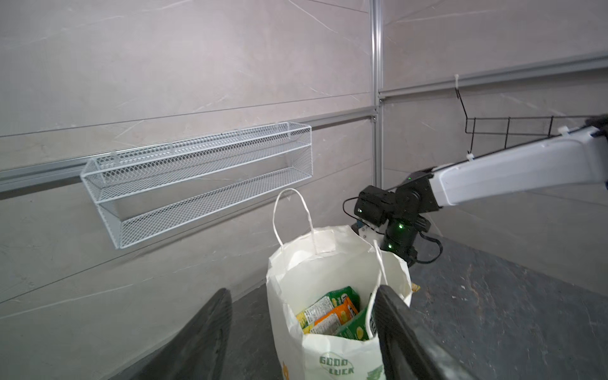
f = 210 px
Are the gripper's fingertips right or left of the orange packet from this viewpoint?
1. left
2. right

1.

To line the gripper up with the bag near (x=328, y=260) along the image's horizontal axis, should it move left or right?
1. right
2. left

1.

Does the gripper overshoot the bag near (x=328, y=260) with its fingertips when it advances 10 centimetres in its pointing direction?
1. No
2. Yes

1.

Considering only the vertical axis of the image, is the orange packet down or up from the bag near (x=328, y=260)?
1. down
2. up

1.

